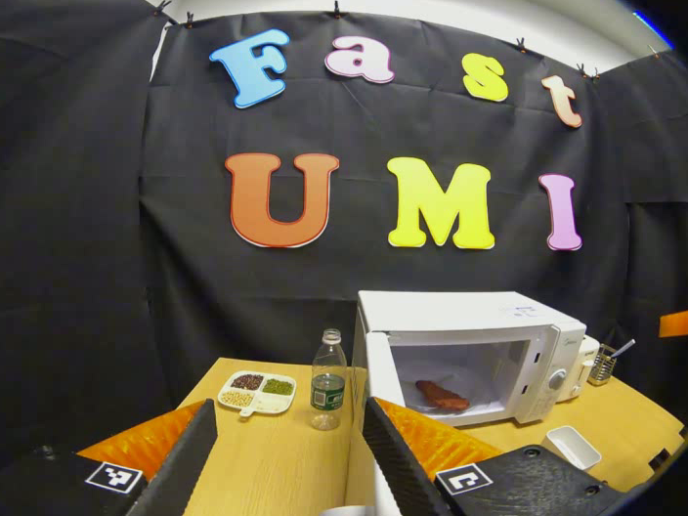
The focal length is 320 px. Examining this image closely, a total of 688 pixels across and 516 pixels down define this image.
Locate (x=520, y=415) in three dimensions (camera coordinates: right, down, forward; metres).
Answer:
(0.344, 0.323, 0.446)

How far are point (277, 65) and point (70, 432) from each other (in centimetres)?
129.3

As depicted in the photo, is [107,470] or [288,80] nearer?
[107,470]

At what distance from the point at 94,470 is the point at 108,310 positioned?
736 millimetres

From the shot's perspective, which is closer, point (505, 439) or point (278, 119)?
point (505, 439)

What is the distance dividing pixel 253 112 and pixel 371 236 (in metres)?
0.518

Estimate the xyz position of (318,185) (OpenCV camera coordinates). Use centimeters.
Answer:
(-6.5, -21.9, 80.4)

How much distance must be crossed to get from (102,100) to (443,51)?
41.47 inches

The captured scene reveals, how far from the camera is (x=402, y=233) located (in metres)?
0.841

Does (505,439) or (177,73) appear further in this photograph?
(177,73)

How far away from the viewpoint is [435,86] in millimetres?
826

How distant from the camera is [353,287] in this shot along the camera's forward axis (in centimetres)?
81.8

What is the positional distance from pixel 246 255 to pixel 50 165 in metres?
0.565

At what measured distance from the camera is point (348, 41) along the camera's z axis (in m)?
0.777

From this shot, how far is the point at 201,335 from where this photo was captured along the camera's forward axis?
2.520ft

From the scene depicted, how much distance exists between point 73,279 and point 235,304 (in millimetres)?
421

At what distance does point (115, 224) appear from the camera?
613mm

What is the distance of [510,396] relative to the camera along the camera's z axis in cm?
44.9

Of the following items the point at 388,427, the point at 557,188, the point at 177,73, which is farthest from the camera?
the point at 557,188

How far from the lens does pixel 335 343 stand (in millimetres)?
470

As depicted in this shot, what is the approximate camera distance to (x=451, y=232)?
85.9 cm

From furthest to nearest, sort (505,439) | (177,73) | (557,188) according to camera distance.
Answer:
1. (557,188)
2. (177,73)
3. (505,439)

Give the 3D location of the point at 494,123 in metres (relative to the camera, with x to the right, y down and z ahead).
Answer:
(0.507, -0.498, 0.857)
